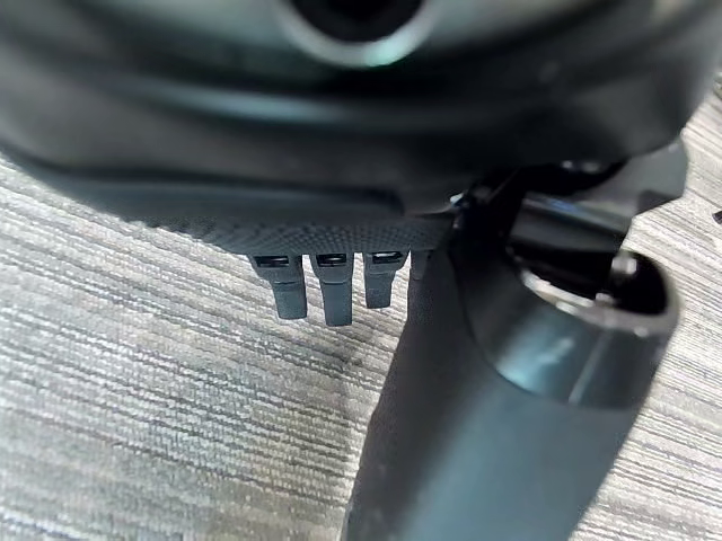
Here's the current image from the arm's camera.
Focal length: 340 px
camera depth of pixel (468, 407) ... 6.4 cm
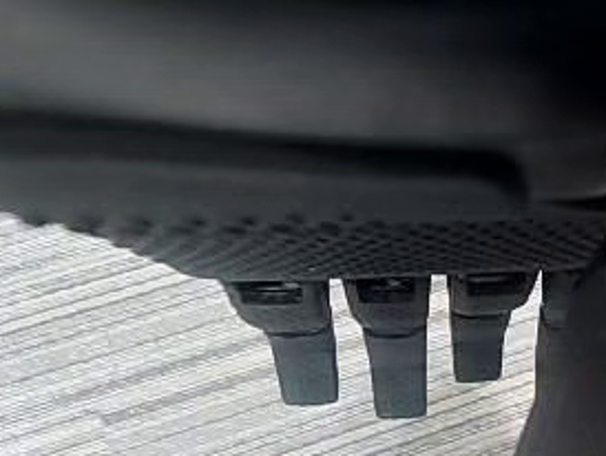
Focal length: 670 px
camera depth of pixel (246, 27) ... 5.6 cm
